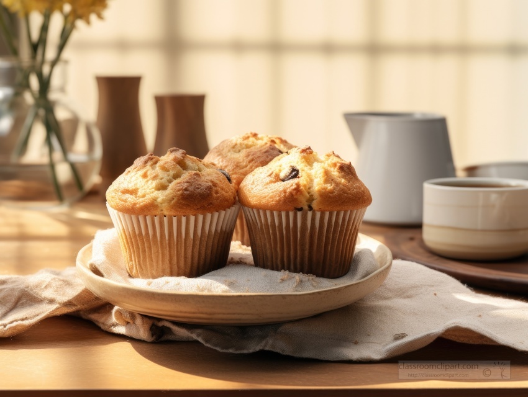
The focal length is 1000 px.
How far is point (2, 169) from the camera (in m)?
0.931
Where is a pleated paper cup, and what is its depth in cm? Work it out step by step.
Location: (174, 242)
Endpoints: (121, 245), (230, 239)
Size in pixels = sqrt((230 - 121)^2 + (245 - 239)^2) = 109 px
Real size ≈ 7.1 cm
Depth = focal length * real size / size in pixels = 1000 * 7.1 / 109 = 65.1 cm
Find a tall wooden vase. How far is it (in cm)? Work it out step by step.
Location: (118, 126)
Endpoints: (104, 195), (121, 76)
Size in pixels = sqrt((121 - 104)^2 + (195 - 76)^2) = 120 px
Real size ≈ 12.1 cm
Depth = focal length * real size / size in pixels = 1000 * 12.1 / 120 = 100.8 cm
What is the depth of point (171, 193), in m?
0.628
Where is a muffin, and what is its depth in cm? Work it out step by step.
Location: (173, 216)
Endpoints: (131, 166), (218, 268)
Size in pixels = sqrt((218 - 131)^2 + (268 - 166)^2) = 134 px
Real size ≈ 8.6 cm
Depth = focal length * real size / size in pixels = 1000 * 8.6 / 134 = 64.2 cm
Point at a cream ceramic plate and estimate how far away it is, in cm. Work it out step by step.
Location: (235, 301)
Endpoints: (91, 291), (384, 278)
Size in pixels = sqrt((384 - 91)^2 + (291 - 278)^2) = 293 px
Real size ≈ 16.6 cm
Depth = focal length * real size / size in pixels = 1000 * 16.6 / 293 = 56.7 cm
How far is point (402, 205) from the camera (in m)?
0.852
